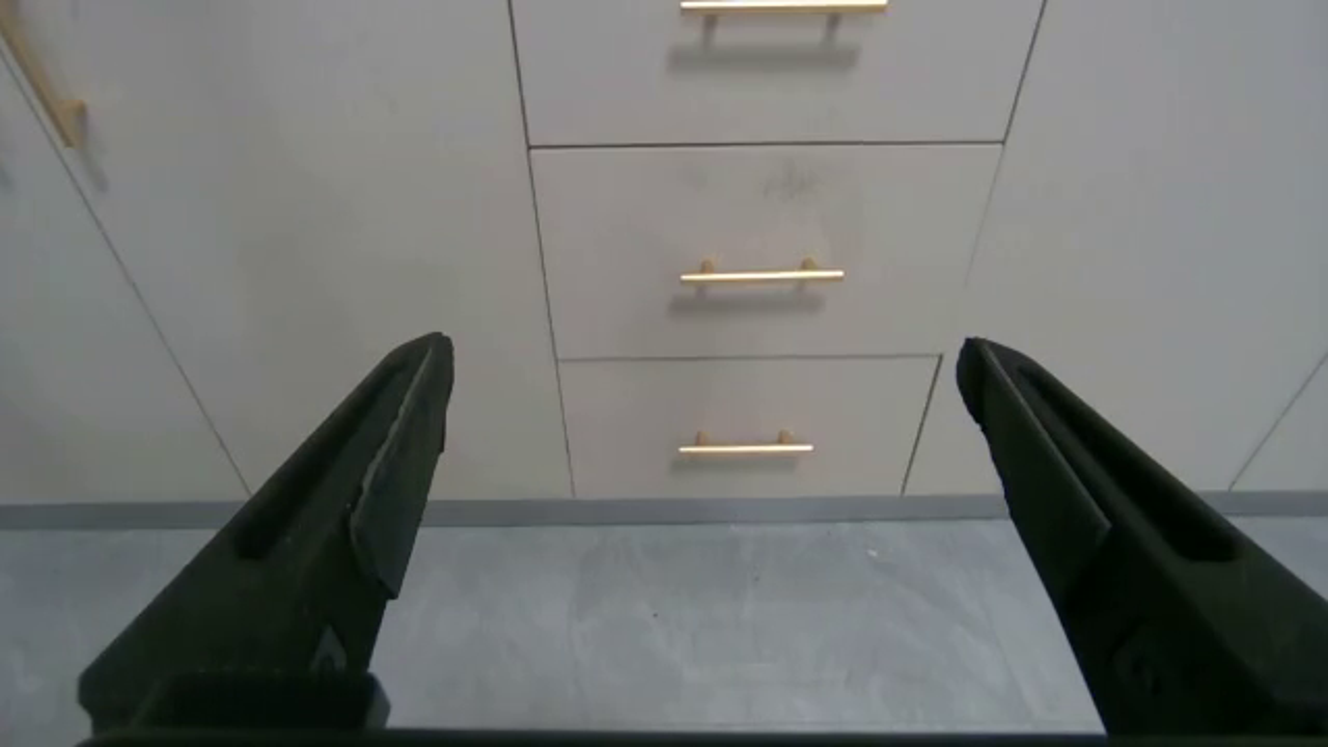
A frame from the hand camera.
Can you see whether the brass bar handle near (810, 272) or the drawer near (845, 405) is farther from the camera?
drawer
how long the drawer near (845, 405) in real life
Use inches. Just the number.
15.9
